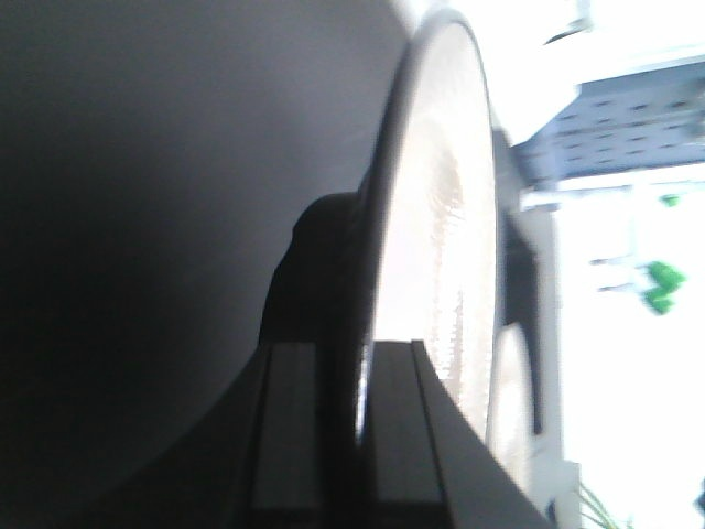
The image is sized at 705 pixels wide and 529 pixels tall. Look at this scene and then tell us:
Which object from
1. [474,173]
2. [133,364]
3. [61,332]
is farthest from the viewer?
[474,173]

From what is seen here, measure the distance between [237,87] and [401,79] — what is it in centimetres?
16.2

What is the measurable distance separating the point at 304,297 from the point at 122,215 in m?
0.112

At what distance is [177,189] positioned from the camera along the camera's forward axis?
0.759ft

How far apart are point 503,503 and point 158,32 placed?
0.222 meters

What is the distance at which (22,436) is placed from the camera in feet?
0.531

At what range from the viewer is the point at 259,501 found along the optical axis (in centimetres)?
6.8

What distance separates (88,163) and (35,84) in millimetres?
30

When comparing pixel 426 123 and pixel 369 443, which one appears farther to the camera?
pixel 426 123

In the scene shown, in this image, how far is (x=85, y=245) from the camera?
0.187 m

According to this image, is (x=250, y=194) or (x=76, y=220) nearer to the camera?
(x=76, y=220)

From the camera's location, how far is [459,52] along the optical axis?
18.0 cm

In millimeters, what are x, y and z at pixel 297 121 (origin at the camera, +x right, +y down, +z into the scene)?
(-25, -72, 325)

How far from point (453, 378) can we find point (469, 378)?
0.62 inches

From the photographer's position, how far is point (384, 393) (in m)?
0.086

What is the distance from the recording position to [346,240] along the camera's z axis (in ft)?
0.368

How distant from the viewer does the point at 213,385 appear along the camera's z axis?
24.0 centimetres

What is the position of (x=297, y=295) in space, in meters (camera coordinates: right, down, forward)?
(-0.009, 0.012, 0.123)

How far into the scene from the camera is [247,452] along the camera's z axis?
0.073 metres

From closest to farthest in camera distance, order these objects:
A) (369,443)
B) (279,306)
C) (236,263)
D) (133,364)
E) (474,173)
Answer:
(369,443), (279,306), (133,364), (474,173), (236,263)

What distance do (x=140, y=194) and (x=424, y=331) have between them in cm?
12.2

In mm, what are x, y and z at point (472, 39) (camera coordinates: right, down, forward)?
(45, -69, 187)

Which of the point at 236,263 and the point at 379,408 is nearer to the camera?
the point at 379,408
